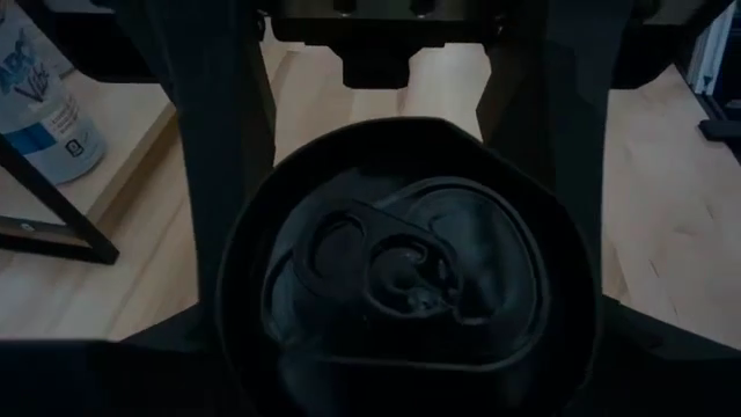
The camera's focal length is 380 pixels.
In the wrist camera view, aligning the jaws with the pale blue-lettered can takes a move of 203 millimeters left and 28 millimeters up.
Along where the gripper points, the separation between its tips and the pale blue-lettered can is 126 millimeters.
